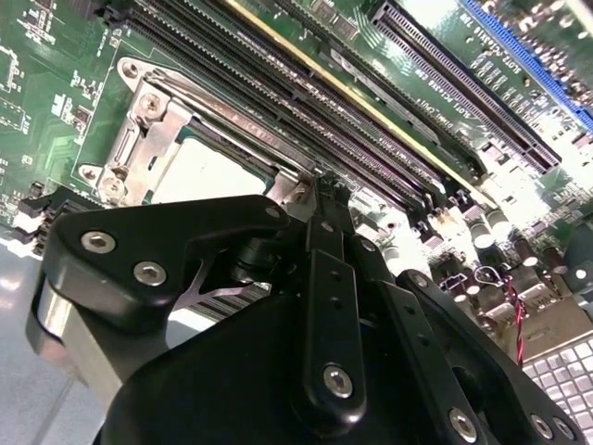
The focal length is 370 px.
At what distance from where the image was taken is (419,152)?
14.2 cm

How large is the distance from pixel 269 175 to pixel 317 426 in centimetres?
10.9

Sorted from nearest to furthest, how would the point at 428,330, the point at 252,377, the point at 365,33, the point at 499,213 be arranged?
the point at 252,377 → the point at 428,330 → the point at 365,33 → the point at 499,213

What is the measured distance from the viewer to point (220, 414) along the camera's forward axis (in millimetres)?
58

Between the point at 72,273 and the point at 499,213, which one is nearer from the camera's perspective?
the point at 72,273

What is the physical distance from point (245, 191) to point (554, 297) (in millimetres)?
153

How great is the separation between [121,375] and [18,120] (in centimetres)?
13.9

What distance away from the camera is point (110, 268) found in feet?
0.229

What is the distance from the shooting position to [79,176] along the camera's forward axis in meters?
0.167

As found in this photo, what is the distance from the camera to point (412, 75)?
129 mm

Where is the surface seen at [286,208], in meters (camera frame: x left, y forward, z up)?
(0.003, 0.140, 0.004)

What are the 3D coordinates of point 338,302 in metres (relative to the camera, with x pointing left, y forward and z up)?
(-0.010, 0.085, -0.019)

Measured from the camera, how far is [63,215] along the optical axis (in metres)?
0.076

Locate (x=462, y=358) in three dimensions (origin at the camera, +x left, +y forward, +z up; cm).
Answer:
(-4.5, 9.7, -3.7)

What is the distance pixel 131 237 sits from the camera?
79 mm

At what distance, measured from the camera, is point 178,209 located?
9.5cm

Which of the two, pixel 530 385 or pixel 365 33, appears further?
pixel 365 33

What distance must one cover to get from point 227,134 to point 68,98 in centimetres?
6.4

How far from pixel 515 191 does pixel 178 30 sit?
0.482 ft

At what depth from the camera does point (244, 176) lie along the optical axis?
0.498 feet

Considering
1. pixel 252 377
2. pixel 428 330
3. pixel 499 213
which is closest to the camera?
pixel 252 377

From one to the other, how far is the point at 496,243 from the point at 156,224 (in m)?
0.156
